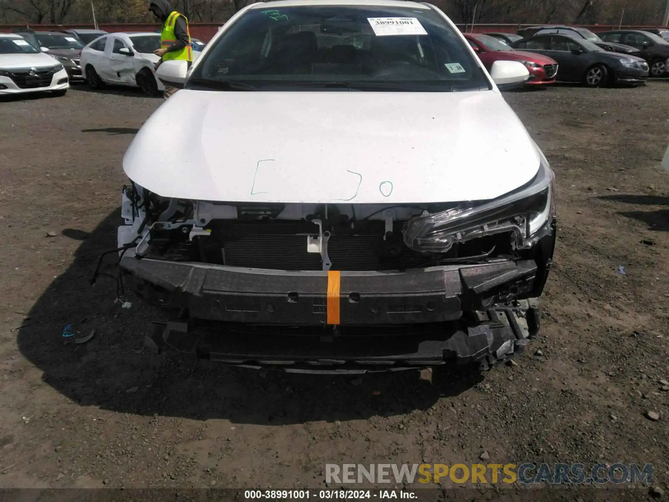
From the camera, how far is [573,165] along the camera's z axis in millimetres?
6590

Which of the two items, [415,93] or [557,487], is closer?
[557,487]

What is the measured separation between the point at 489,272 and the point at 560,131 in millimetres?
7390

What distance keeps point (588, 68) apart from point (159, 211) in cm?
1431

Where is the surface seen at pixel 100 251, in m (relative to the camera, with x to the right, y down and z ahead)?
(-1.88, 0.00, 4.18)

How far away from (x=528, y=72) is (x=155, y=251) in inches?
115

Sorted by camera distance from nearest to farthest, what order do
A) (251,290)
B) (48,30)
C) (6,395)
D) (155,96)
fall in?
(251,290), (6,395), (155,96), (48,30)

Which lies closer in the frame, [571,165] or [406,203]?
[406,203]

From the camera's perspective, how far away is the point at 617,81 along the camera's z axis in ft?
44.4

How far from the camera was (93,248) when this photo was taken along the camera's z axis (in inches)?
167

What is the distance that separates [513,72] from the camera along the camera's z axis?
139 inches

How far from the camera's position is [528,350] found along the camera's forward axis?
3043 mm

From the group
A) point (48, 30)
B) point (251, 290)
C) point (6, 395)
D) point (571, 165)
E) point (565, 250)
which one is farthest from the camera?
point (48, 30)

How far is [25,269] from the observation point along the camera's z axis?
3.92m

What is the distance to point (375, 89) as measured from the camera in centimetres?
307

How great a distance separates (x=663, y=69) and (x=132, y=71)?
1568 centimetres

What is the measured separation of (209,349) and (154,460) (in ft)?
1.82

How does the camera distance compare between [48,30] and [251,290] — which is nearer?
[251,290]

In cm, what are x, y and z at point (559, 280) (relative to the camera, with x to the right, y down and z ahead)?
(162, 21, 375)

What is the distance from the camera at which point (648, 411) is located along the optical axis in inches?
101

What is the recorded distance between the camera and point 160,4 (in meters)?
6.58

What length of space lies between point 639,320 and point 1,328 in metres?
3.98

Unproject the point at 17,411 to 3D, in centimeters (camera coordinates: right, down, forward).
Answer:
(-156, 79, 257)
